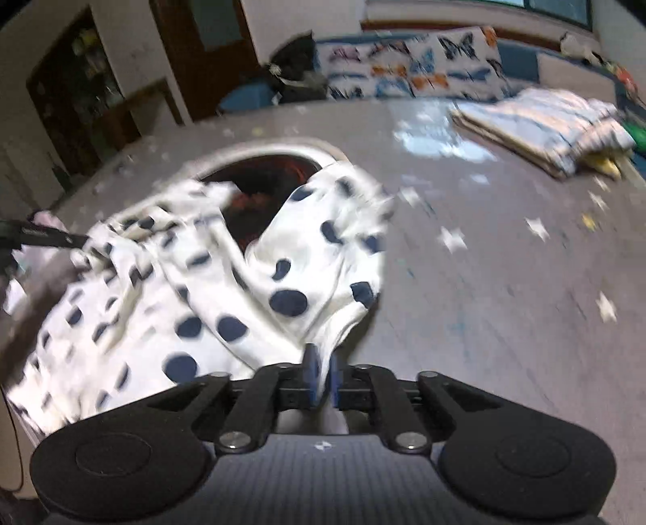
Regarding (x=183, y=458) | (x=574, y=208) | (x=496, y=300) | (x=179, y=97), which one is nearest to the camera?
(x=183, y=458)

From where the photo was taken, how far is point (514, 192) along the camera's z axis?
25.1cm

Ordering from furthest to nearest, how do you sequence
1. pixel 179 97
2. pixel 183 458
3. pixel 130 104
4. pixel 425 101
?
pixel 179 97, pixel 130 104, pixel 425 101, pixel 183 458

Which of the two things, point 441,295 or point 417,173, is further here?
point 417,173

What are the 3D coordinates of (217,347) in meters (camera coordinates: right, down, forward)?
(-0.061, 0.040, 0.162)

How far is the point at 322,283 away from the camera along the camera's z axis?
16.1 centimetres

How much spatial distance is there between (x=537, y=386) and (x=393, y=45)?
6.203 feet

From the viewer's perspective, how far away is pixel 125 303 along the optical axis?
7.29 inches

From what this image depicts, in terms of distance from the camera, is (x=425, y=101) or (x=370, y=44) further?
(x=370, y=44)

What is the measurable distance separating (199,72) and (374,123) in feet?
8.829

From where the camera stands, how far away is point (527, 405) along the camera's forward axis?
132mm

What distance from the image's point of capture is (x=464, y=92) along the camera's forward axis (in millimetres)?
1314

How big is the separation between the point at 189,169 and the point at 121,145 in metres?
2.196

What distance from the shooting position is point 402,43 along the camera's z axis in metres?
1.306

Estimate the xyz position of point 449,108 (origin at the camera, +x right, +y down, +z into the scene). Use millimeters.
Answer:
(217, -292, 419)

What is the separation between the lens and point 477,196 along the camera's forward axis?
0.255 meters

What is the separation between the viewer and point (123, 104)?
1.723 metres

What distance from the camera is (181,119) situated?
237.5 cm

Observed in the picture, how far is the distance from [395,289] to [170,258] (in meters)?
0.168

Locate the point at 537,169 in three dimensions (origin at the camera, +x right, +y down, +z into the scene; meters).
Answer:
(0.253, -0.129, 0.270)

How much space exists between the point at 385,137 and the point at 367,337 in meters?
0.296

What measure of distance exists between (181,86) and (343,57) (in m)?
1.608

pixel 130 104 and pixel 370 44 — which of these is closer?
pixel 370 44
